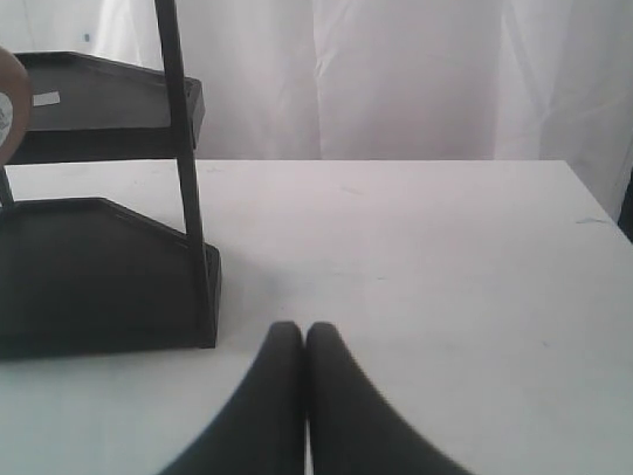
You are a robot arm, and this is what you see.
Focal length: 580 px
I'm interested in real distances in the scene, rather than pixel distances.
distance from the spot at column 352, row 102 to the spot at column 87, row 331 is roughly 48.7 cm
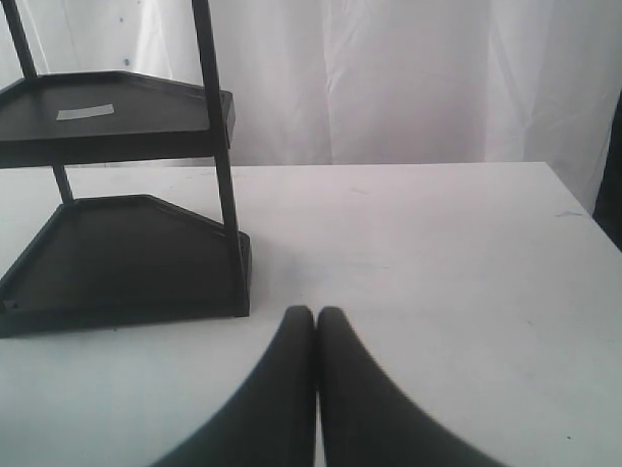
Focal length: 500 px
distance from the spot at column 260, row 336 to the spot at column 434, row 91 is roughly 49.9 cm
